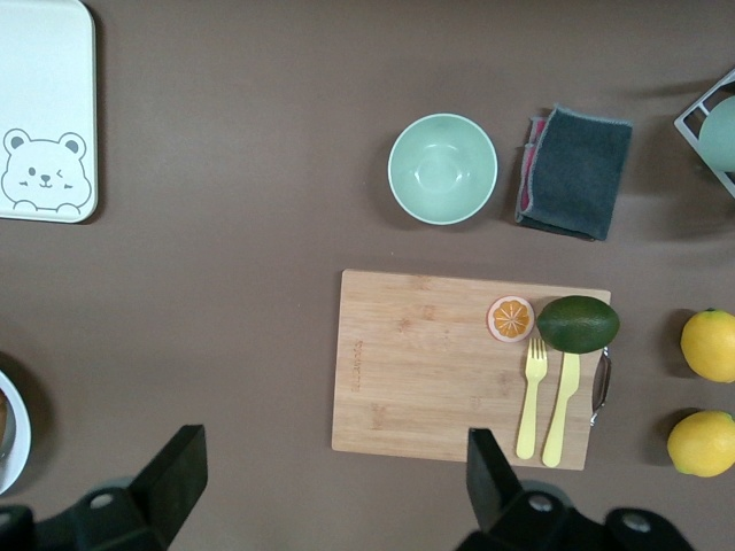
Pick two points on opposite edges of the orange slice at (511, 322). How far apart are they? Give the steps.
Actual span ≈ 5.7 cm
Edges: (511, 295), (511, 341)
Span in the image = 341 - 295 = 46 px
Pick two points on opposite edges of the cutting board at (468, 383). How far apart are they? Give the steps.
Actual span ≈ 23.9 cm
Edges: (462, 461), (476, 280)
Span in the image = √((476 - 462)² + (461 - 280)²) = 182 px
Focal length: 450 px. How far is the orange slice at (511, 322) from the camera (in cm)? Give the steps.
Depth = focal length × actual span / span in the image = 450 × 5.7 / 46 = 55.8 cm
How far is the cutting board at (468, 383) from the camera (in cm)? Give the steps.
Depth = focal length × actual span / span in the image = 450 × 23.9 / 182 = 59.1 cm
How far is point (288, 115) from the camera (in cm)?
54.4
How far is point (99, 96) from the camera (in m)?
0.551
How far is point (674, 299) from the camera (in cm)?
55.0
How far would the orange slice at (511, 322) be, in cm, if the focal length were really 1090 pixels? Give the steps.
Depth = focal length × actual span / span in the image = 1090 × 5.7 / 46 = 135.1 cm
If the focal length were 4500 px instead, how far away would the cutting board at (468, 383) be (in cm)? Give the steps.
Depth = focal length × actual span / span in the image = 4500 × 23.9 / 182 = 590.9 cm
